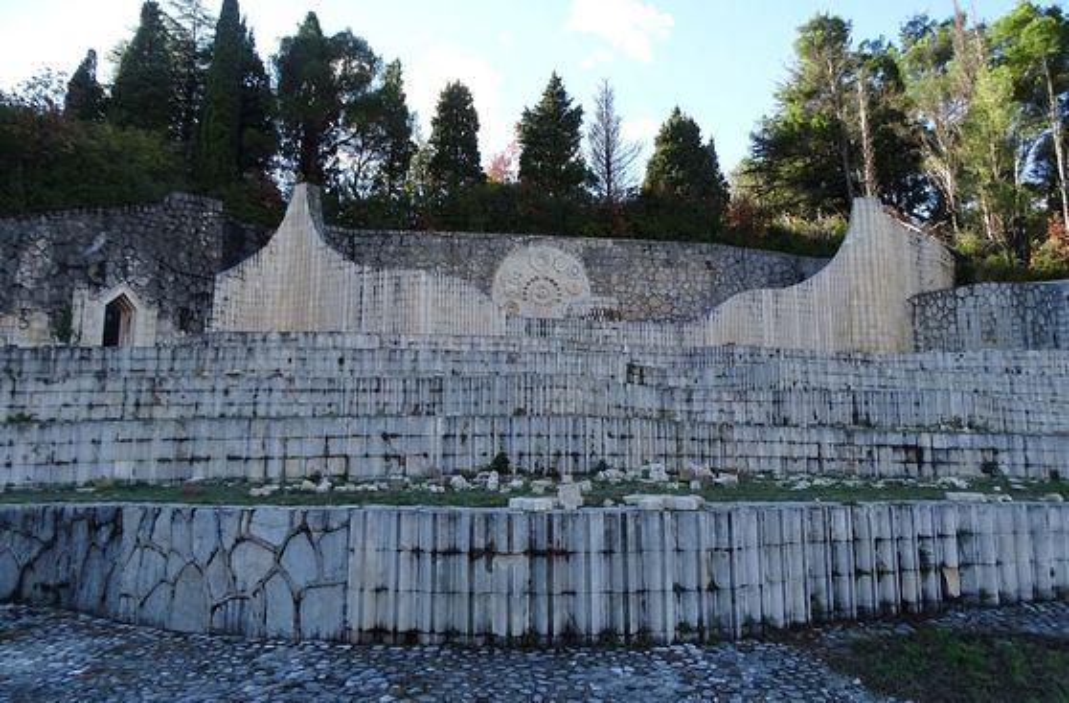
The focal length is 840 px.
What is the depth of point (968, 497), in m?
6.09
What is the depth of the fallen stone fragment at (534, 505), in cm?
464.5
